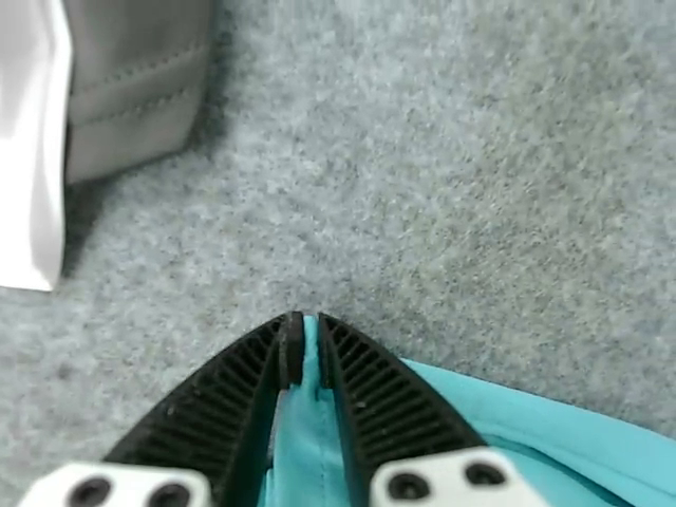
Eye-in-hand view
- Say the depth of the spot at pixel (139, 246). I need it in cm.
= 11.5
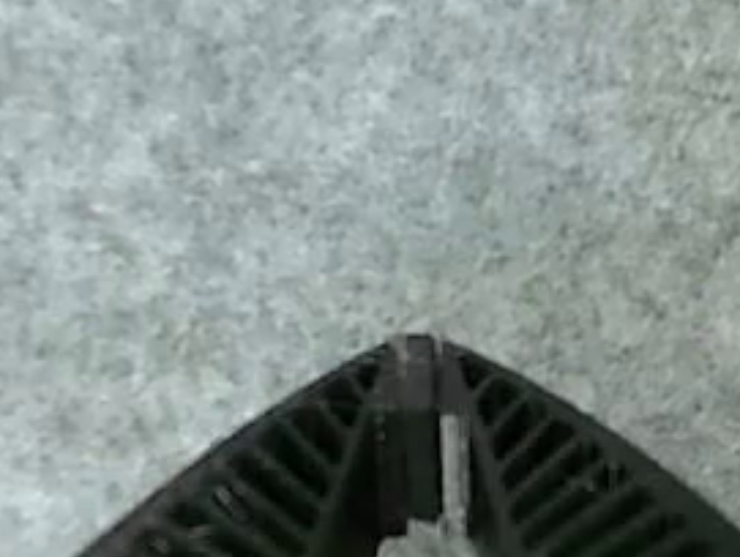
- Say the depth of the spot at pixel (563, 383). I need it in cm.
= 12.4
